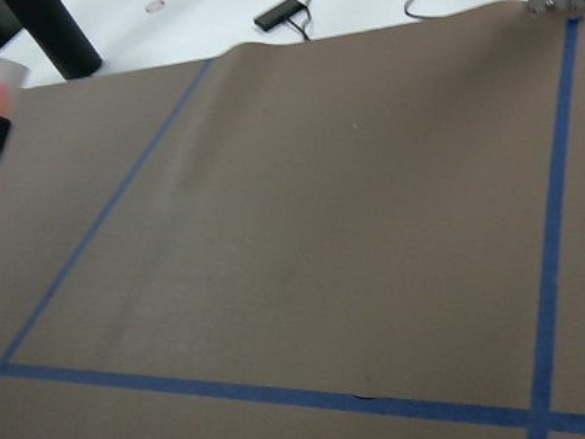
The depth of the spot at column 413, row 198 is 45.7 cm.
Relative to the camera, the spot at column 212, row 432 sits at a depth of 40.0 cm.
The camera sees the spot at column 319, row 71 at a depth of 62.1 cm.
Of the spot at column 541, row 51 and the spot at column 436, row 291, the one in front from the camera's view is the spot at column 436, row 291.
Looking at the spot at column 26, row 139 and the spot at column 402, row 270, the one further back is the spot at column 26, row 139.
